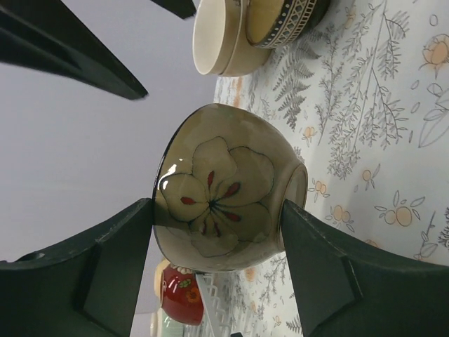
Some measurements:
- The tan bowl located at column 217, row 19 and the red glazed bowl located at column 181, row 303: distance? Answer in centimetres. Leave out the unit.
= 43.8
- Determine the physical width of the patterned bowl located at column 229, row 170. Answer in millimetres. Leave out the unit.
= 65
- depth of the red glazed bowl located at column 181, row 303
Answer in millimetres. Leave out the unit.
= 422
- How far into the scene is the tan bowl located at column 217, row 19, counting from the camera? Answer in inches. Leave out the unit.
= 16.3
